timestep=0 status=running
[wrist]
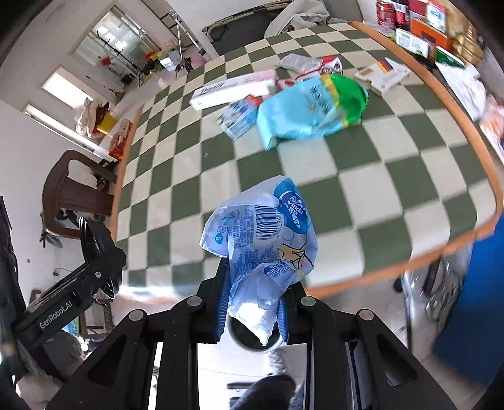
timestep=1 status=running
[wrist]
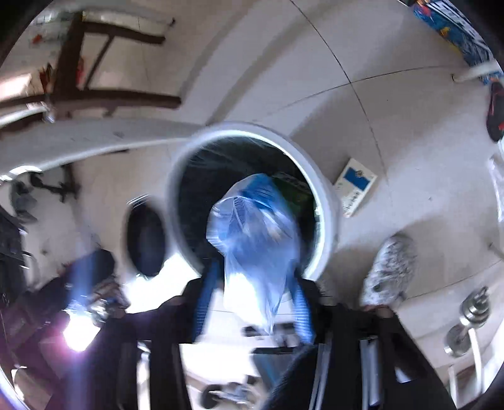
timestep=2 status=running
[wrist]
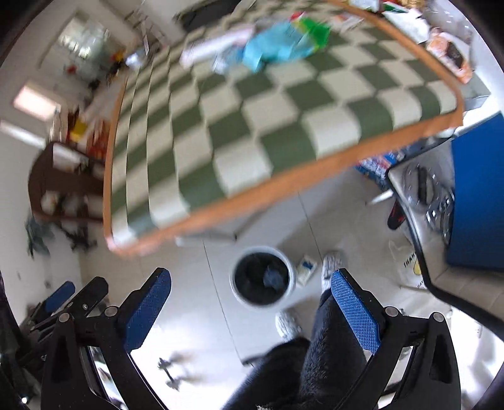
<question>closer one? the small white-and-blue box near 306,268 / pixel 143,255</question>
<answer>small white-and-blue box near 306,268</answer>
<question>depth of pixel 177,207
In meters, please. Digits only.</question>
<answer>0.322</answer>
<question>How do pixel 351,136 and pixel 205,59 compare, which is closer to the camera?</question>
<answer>pixel 351,136</answer>
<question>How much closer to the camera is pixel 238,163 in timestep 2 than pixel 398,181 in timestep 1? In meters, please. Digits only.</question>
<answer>0.055</answer>
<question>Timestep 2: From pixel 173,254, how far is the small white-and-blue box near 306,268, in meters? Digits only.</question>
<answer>0.831</answer>
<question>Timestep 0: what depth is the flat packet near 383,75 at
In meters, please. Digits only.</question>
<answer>0.256</answer>
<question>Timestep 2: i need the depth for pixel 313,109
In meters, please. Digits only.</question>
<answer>0.266</answer>
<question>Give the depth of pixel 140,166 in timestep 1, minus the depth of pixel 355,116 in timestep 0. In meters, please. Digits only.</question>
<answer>0.474</answer>
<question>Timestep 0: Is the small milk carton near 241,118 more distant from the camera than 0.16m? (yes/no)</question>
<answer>yes</answer>
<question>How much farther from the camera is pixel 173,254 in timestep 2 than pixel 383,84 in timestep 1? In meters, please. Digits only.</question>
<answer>0.900</answer>
